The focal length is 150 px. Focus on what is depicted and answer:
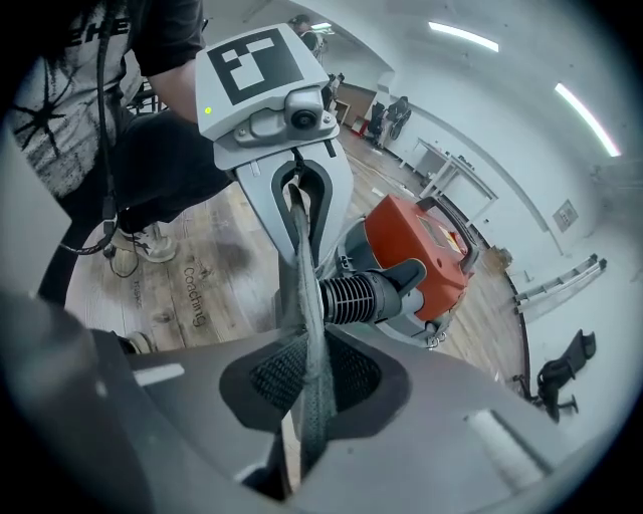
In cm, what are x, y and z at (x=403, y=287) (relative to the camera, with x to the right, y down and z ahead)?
(9.3, 4.1, 15.6)

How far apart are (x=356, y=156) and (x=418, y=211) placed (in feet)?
7.236

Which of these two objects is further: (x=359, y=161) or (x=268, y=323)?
(x=359, y=161)

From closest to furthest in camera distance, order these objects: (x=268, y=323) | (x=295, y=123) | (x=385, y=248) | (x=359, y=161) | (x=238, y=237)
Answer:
(x=295, y=123) < (x=385, y=248) < (x=268, y=323) < (x=238, y=237) < (x=359, y=161)

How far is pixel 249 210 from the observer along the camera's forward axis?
0.678 m

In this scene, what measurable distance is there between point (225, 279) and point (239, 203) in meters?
0.407

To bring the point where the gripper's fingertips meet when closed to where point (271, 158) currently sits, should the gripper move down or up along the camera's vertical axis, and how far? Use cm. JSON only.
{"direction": "up", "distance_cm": 13.0}

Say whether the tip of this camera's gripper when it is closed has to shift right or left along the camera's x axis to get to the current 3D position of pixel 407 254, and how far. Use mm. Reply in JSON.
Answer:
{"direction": "right", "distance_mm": 117}

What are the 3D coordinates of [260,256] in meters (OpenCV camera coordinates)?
(-0.229, 0.019, 0.563)

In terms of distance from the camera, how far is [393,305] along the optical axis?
15.6cm

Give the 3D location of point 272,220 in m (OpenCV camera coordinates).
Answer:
(-0.039, -0.026, 0.120)

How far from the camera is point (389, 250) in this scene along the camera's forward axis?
0.197 m

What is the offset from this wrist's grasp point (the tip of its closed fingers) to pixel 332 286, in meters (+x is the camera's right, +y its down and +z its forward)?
(0.019, -0.019, 0.038)

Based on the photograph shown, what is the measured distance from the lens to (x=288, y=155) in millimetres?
113

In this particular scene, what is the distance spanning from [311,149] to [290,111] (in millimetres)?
36

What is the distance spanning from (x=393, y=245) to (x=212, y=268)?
0.552 metres

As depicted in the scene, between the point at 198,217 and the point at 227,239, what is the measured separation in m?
0.194

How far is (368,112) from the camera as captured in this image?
3490 mm

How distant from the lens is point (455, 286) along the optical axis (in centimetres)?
15.9

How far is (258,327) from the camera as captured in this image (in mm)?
418

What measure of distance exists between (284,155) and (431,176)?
3390 millimetres

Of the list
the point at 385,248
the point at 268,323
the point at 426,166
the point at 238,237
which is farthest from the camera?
the point at 426,166

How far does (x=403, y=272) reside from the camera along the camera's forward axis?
152 millimetres

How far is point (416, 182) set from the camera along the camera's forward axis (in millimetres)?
2637

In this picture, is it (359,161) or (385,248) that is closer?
(385,248)

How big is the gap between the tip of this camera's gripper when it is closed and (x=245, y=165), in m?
0.135

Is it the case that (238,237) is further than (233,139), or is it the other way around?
(238,237)
